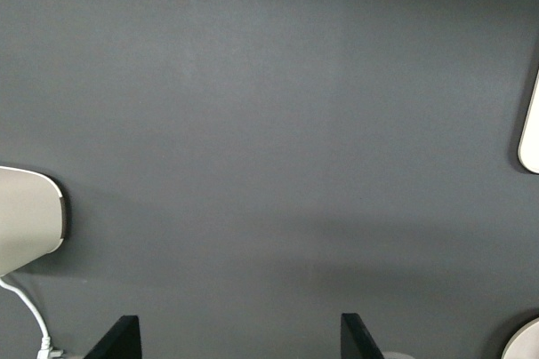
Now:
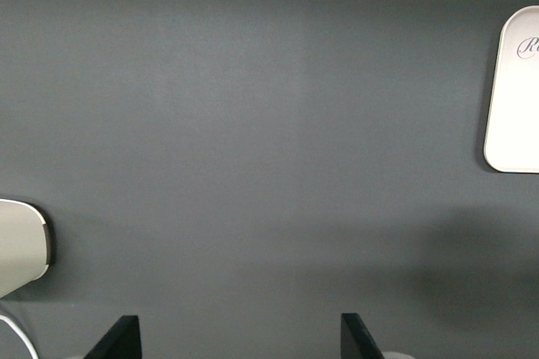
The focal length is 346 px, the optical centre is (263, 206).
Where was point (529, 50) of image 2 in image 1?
out of view
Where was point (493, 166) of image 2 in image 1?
[526, 167]
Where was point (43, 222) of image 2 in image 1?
[59, 195]
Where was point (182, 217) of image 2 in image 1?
[203, 198]
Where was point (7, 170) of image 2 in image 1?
[25, 139]
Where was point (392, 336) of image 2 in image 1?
[406, 331]
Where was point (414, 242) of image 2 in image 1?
[438, 238]
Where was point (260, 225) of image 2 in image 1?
[282, 211]
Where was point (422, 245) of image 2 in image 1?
[444, 242]
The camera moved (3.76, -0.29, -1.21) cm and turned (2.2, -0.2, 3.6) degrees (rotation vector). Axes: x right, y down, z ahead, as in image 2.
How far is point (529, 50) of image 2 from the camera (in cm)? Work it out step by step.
Match in image 1: out of view, so can't triangulate
Depth by eye ≈ 47.2 cm
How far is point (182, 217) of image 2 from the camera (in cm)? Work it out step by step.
Match in image 1: (203, 198)
Lens distortion: small
Without the rotation = (203, 198) rotated by (-2.2, 0.2, -3.6) degrees = (204, 215)
Disparity in x = 204 − 182 = 22 px
Pixels from centre = 204 − 263 = -59 px
Depth = (focal length × move right − pixels from centre × move ahead) ÷ disparity = (346 × 3.76 − (-59) × (-1.21)) ÷ 22 = (1300.96 − 71.39) ÷ 22 = 1229.57 ÷ 22 = 55.9 cm
